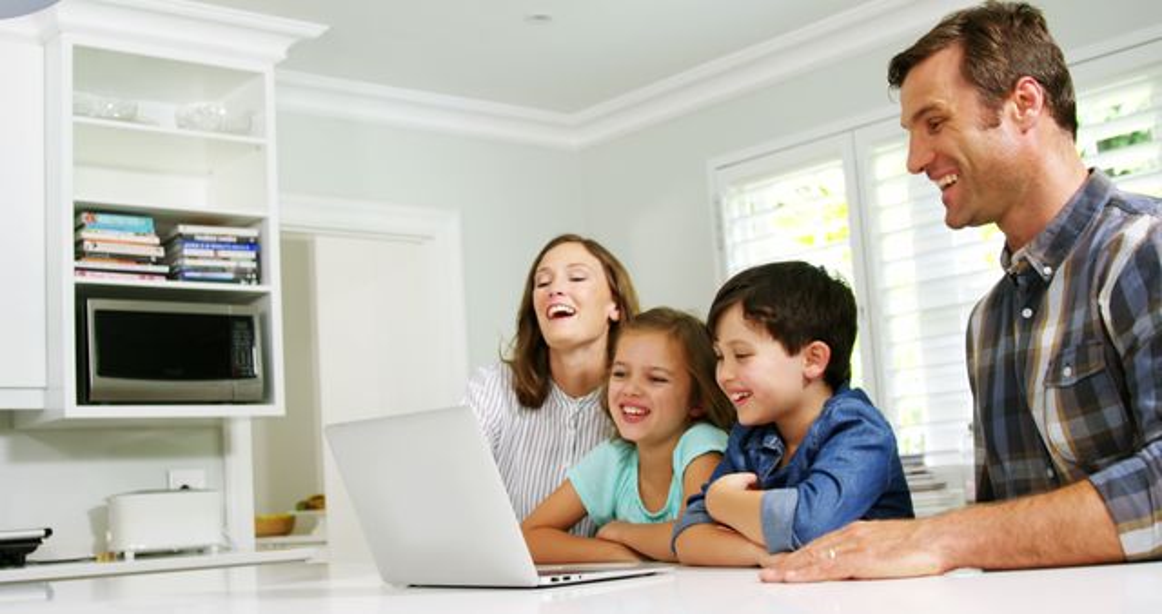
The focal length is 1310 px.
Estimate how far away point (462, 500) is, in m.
1.447
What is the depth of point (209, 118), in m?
4.014
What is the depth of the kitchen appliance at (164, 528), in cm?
382.8
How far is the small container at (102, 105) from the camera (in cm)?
381.8
